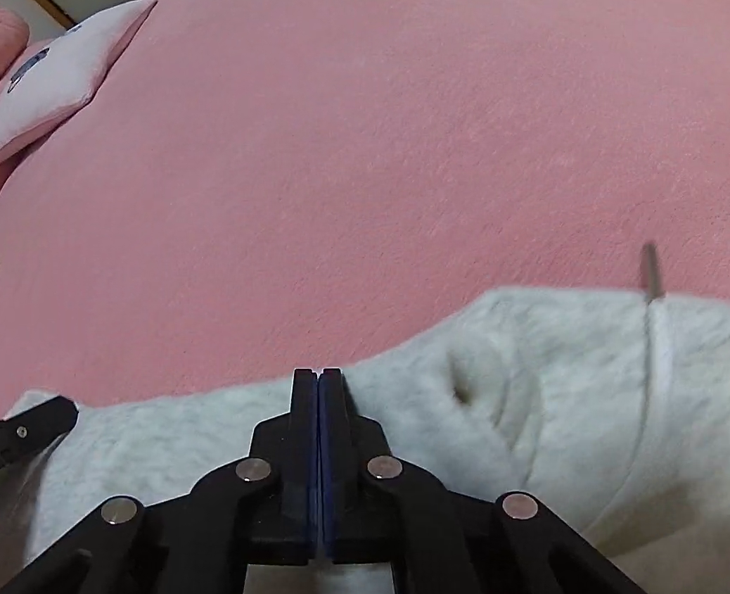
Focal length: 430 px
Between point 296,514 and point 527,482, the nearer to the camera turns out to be point 296,514.
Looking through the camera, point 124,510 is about 6.3 cm away.
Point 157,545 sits 6.2 cm from the camera.
